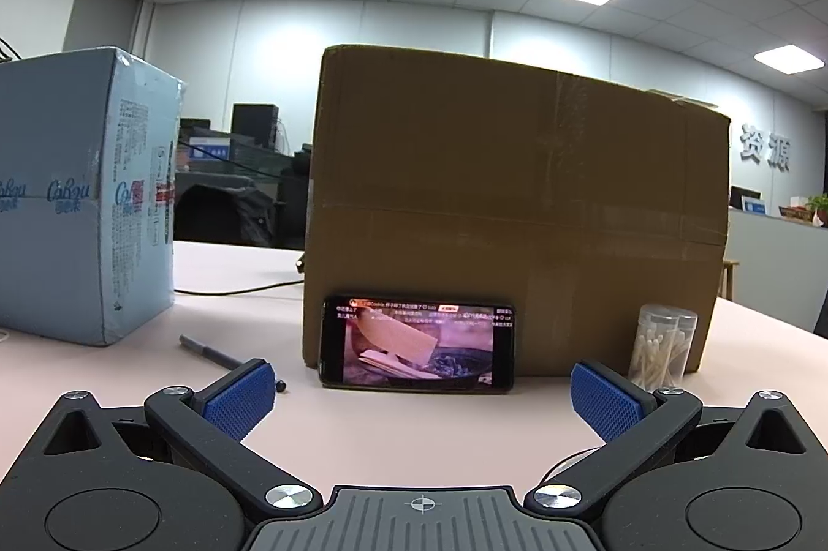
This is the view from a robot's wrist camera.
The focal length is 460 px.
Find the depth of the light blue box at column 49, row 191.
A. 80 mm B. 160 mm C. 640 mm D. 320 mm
D. 320 mm
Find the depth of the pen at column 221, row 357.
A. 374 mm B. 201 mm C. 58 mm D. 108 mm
A. 374 mm
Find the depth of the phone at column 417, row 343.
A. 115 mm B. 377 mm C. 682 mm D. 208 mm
B. 377 mm
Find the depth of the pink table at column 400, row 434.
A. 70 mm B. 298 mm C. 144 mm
B. 298 mm
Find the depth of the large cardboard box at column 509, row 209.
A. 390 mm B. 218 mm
A. 390 mm
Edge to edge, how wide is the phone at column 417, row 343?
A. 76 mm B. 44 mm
A. 76 mm
